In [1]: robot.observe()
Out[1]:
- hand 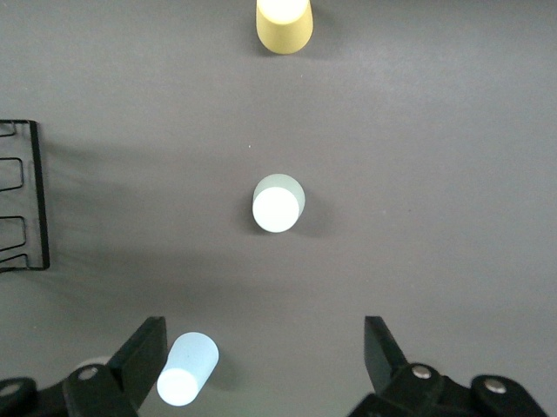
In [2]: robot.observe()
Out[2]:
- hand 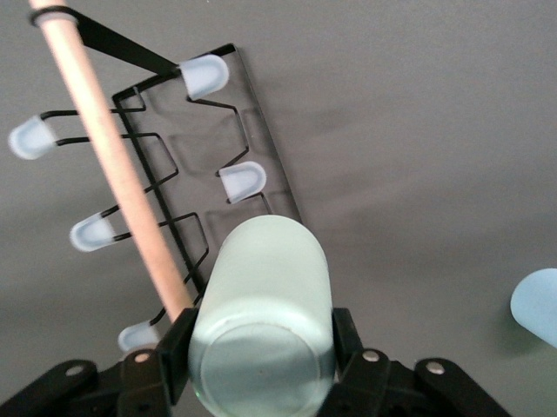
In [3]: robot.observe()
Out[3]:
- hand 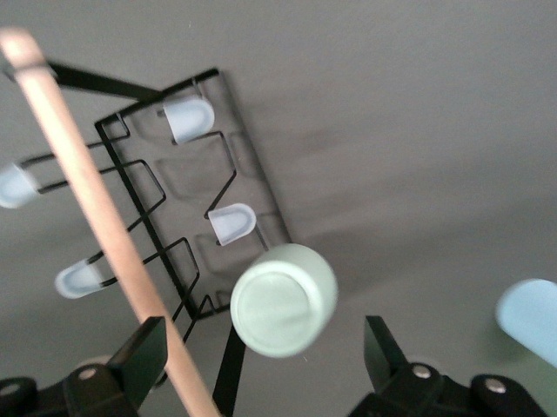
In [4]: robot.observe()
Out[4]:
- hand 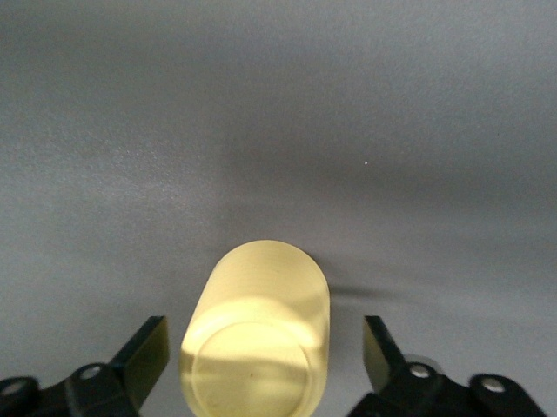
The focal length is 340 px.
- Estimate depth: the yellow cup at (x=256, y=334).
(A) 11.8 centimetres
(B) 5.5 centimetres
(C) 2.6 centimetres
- (A)
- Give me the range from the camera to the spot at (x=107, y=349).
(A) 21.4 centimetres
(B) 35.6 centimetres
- (A)
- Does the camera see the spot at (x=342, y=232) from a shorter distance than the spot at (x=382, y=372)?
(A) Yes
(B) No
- (B)
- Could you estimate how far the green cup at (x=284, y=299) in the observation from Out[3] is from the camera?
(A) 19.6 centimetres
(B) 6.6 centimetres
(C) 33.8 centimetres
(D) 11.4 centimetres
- (A)
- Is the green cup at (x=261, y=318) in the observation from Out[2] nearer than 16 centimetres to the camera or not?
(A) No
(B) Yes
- (B)
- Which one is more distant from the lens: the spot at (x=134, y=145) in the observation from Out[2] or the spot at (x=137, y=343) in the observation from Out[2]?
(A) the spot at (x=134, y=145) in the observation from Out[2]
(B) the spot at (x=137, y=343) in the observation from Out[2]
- (A)
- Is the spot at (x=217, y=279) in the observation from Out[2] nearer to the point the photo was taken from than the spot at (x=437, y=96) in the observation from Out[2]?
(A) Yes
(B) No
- (A)
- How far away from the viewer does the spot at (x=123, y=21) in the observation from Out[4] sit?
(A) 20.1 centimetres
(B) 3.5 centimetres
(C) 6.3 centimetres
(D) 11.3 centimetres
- (A)
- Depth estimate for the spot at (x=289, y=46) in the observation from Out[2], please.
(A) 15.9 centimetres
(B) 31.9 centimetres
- (B)
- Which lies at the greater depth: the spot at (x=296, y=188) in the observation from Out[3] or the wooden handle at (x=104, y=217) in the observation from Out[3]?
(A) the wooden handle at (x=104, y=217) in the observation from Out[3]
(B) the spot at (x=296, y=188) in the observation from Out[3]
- (B)
